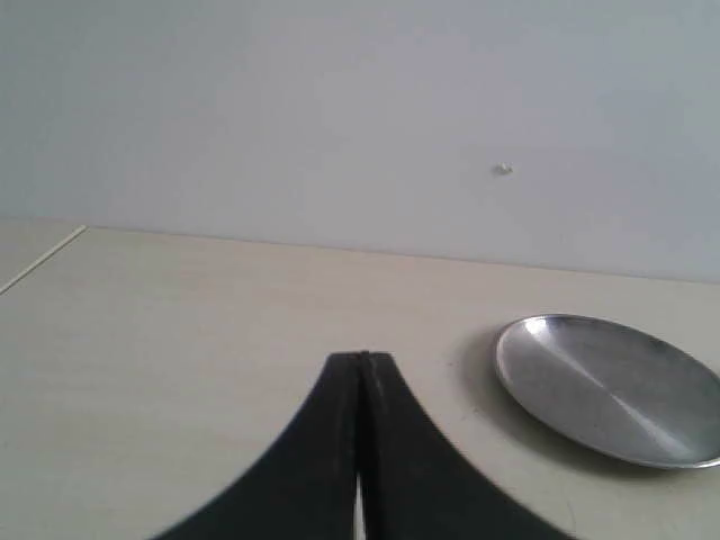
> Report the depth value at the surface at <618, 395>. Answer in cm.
Approximately 47.5 centimeters.
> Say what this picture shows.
A shiny metal dish sits on a pale tabletop in front of a plain light wall, with dark gripper fingers in the foreground.
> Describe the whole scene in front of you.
My dark gripper fingers point out over a pale, mostly bare tabletop. A round, silvery metal dish rests on the right side, partly cut off by the edge of the view. Behind the table is a plain, light grey wall with one small mark or fitting on it.
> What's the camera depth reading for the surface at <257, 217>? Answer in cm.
Approximately 71.1 centimeters.
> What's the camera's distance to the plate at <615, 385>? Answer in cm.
Approximately 48.8 centimeters.
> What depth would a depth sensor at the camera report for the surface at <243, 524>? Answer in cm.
Approximately 6.0 centimeters.
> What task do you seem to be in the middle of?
No clear task is under way, as my gripper appears empty and is just held over the table.
